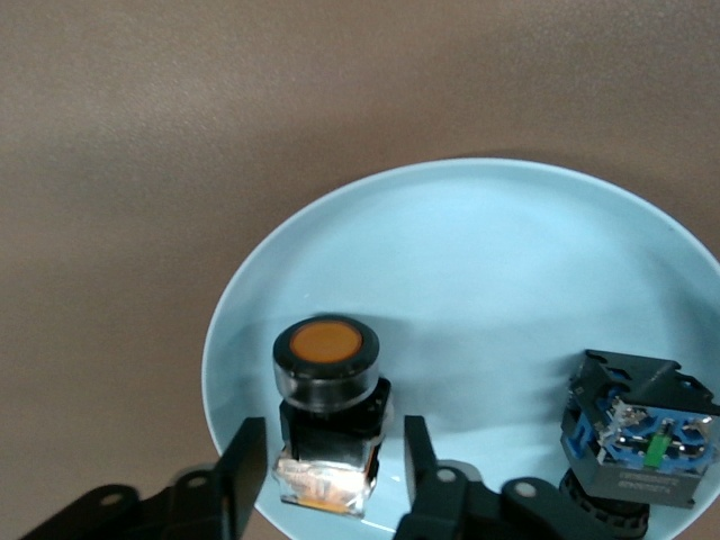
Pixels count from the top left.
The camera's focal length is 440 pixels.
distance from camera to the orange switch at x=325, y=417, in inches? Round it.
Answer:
~6 in
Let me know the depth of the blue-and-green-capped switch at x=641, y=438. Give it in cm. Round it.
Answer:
~13 cm
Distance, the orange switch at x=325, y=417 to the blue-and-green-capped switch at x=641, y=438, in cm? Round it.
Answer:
~10 cm
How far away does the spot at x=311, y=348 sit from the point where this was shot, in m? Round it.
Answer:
~0.14 m
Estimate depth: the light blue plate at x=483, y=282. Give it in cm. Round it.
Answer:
~15 cm
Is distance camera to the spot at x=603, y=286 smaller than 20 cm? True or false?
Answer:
true
